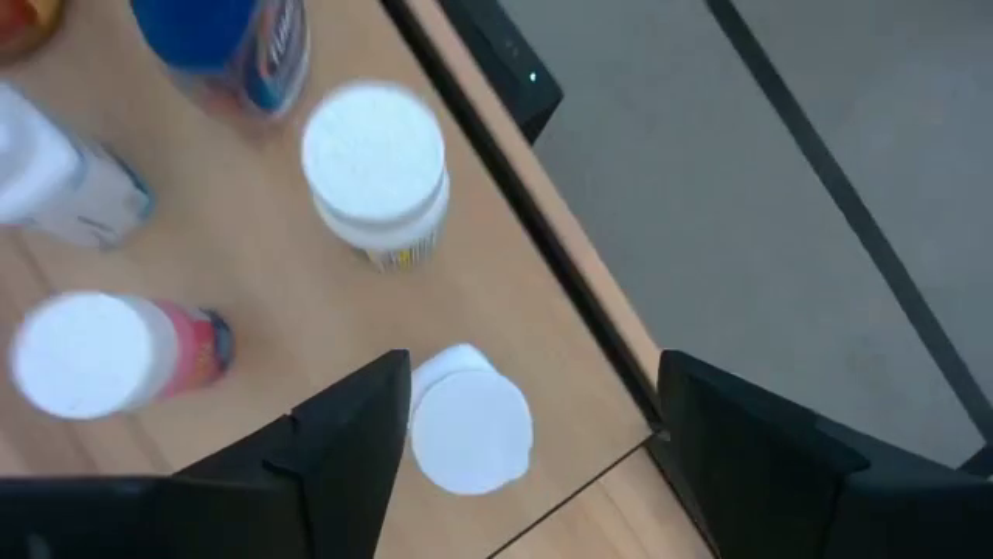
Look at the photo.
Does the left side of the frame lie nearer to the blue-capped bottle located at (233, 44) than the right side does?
Yes.

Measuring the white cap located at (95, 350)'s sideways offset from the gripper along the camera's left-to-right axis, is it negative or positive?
Negative.

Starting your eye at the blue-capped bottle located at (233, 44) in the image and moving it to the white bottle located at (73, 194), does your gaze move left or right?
Left.

